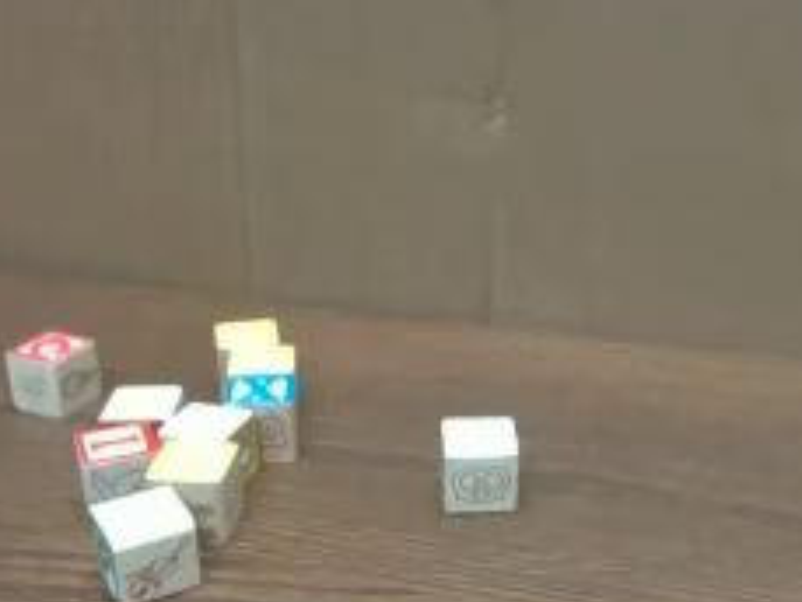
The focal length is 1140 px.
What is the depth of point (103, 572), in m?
0.41
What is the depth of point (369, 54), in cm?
60.5
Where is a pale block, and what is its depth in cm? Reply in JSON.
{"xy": [47, 362], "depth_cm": 52.8}
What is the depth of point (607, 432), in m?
0.54
